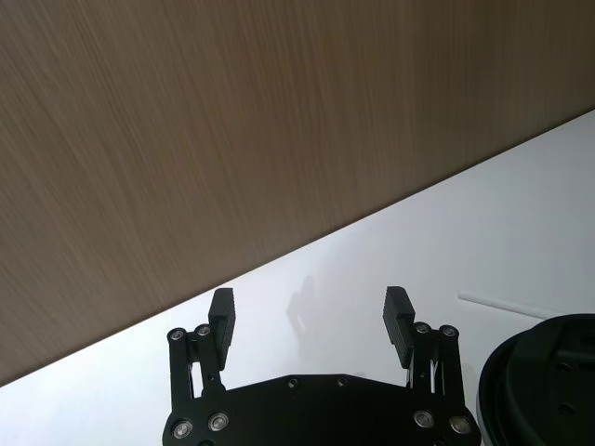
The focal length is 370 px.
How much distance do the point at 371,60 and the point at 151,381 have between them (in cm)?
37.7

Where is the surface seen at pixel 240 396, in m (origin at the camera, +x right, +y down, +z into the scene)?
(-0.018, 0.055, 0.116)

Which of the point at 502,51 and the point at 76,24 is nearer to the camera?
the point at 76,24

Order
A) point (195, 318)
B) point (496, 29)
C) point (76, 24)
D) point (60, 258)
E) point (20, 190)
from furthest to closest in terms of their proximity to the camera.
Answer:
point (496, 29) → point (195, 318) → point (60, 258) → point (20, 190) → point (76, 24)

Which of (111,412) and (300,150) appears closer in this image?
(111,412)

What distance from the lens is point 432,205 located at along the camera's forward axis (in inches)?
17.62

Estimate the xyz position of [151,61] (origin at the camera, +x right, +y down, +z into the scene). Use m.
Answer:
(-0.119, -0.134, 0.298)

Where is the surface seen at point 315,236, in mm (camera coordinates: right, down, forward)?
(23, 14, 445)

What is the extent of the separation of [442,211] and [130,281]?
0.353 metres

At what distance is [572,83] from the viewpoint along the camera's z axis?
0.549m

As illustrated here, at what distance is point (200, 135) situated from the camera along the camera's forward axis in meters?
0.338

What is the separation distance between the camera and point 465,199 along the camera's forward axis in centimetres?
44.4

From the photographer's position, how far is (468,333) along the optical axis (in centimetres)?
28.1

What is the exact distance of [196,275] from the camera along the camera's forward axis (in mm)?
393

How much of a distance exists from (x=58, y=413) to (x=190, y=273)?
16.2cm

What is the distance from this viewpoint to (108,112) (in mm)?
299

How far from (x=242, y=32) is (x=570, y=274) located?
35.3 centimetres

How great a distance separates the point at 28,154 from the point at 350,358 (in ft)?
0.982

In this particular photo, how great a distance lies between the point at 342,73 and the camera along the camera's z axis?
0.377 metres

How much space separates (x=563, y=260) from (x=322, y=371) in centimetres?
23.8

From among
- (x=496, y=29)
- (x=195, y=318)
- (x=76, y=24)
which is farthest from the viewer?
(x=496, y=29)

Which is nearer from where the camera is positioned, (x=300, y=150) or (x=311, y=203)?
(x=300, y=150)

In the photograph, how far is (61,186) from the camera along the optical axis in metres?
0.304
